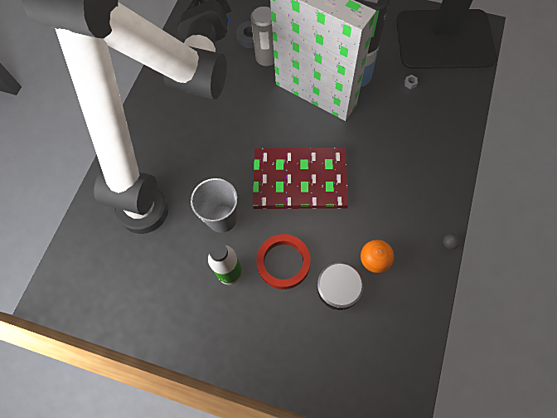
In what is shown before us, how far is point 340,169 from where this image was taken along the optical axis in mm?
949

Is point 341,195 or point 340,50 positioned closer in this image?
point 340,50

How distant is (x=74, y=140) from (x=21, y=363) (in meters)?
0.866

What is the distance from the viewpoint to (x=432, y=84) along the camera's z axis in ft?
3.415

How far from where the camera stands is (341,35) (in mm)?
796

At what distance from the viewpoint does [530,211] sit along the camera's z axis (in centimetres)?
171.3

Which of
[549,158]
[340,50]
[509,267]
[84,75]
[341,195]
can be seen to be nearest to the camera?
[84,75]

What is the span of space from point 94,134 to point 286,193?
38.0cm

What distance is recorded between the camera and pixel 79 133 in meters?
1.910

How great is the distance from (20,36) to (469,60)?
1.978 meters

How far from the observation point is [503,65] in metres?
1.961

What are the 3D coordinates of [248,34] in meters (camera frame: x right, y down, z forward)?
(-0.073, -0.421, 1.112)

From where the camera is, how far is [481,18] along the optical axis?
1.093 metres

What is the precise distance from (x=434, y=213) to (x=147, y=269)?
0.582 m

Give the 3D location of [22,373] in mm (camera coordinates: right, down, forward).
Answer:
(-861, 555, 1567)

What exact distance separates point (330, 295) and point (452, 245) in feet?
0.844

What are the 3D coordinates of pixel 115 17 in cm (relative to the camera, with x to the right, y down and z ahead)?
(-21.2, -24.9, 60.3)

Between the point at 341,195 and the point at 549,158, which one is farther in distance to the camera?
the point at 549,158

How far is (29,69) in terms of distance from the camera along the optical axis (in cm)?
204.1

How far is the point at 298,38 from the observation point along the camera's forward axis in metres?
0.871

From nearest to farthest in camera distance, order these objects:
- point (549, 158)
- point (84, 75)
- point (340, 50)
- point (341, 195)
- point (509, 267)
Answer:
point (84, 75) → point (340, 50) → point (341, 195) → point (509, 267) → point (549, 158)

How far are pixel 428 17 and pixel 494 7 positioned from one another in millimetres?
1250

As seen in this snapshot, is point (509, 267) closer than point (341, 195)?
No
